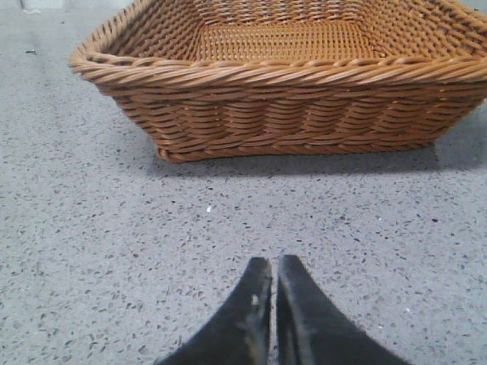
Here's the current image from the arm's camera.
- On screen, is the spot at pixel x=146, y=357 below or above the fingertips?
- The spot at pixel x=146, y=357 appears below the fingertips in the picture.
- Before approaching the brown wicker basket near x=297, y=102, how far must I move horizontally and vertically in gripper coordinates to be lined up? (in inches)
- It's 0.6 inches to the right and 1.5 inches up in the gripper's frame.
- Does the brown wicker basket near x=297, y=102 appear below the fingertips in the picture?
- No.
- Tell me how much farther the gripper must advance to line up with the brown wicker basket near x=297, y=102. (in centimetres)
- Looks like 11.9 centimetres.
